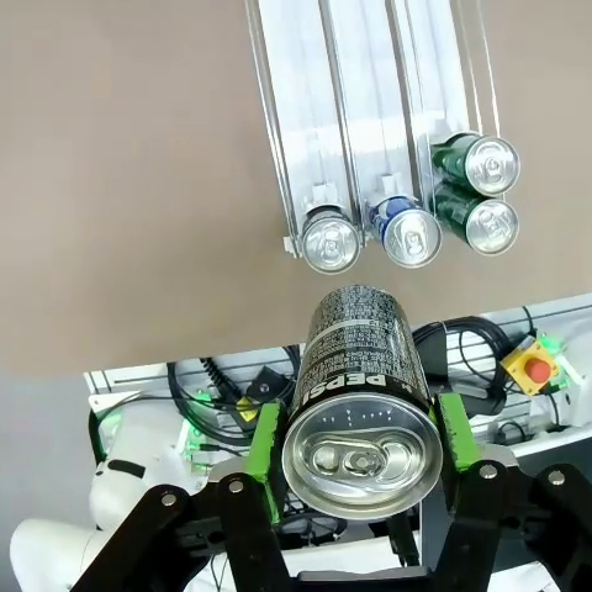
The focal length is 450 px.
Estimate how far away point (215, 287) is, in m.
0.53
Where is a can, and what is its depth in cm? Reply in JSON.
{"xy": [408, 231], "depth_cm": 37.3}
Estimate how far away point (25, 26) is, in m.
0.39
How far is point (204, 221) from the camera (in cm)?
50.3
